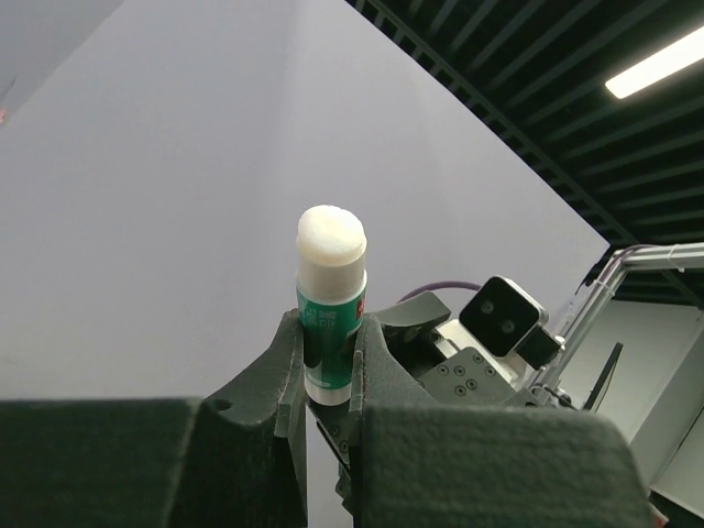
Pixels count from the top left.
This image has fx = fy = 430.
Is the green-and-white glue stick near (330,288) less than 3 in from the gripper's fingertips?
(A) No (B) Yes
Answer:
(B)
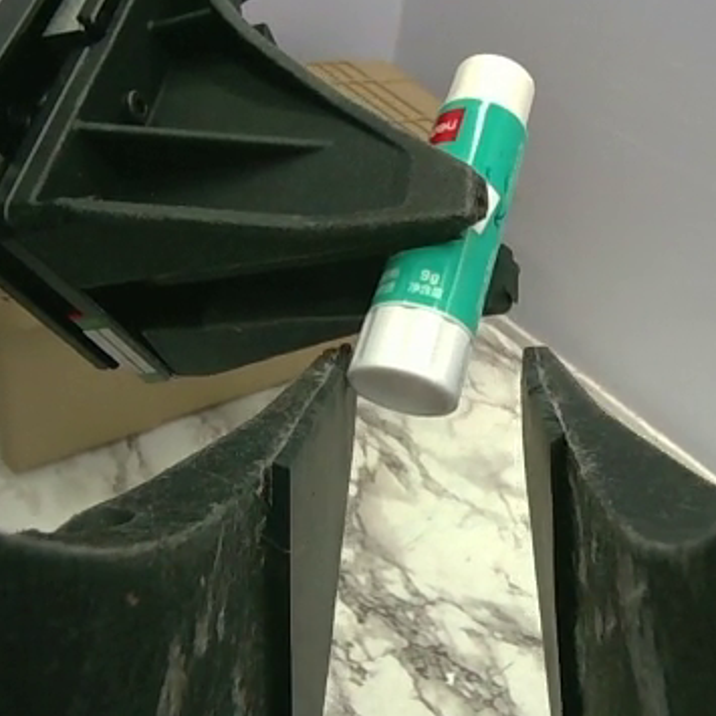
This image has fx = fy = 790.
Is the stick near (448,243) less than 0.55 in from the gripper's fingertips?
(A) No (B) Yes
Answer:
(A)
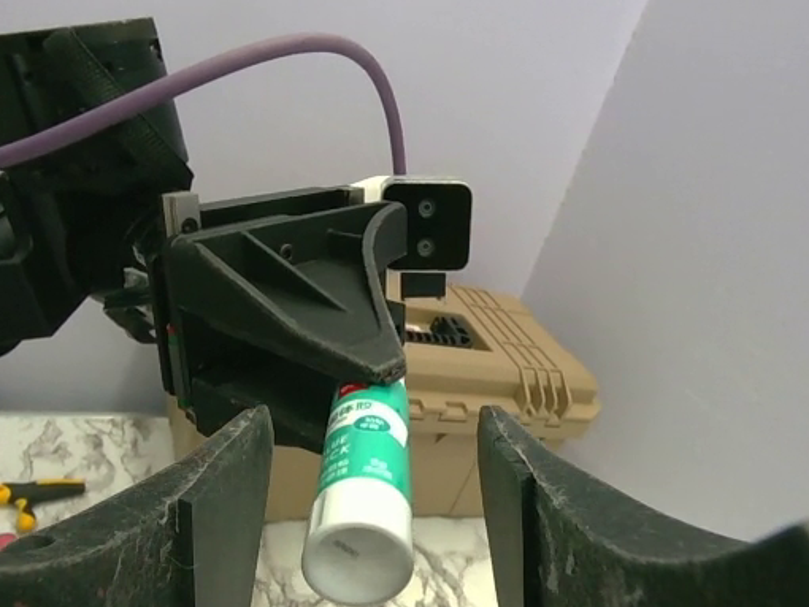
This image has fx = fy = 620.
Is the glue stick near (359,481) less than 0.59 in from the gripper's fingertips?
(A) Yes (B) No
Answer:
(B)
